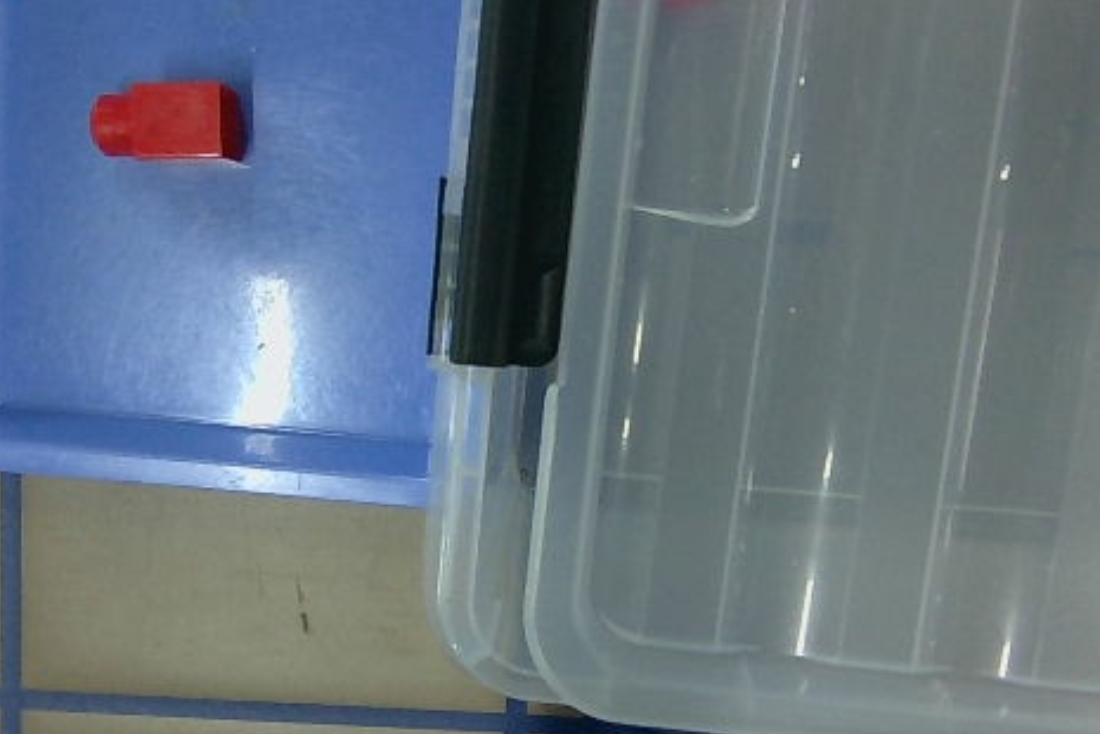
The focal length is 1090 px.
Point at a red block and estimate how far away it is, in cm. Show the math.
Position in the image: (171, 121)
Opposite edges: (91, 121), (244, 121)
Apparent span = 244 − 91 = 153 px
True span ≈ 6.3 cm
Depth = focal length × true span ÷ apparent span = 1090 × 6.3 ÷ 153 = 44.9 cm
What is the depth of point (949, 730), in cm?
33.1
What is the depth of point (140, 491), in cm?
50.2
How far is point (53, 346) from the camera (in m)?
0.493
